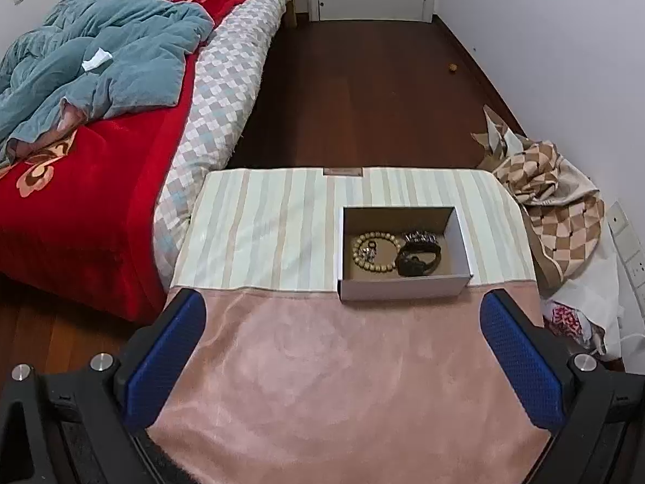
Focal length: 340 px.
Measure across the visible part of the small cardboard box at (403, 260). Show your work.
Physical span ≈ 13.6 cm
Edge pixels: (402, 207), (405, 299)
Apparent span = sqrt((405 - 402)^2 + (299 - 207)^2) = 92 px
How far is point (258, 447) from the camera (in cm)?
31.8
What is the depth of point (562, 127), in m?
1.005
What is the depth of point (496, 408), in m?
0.346
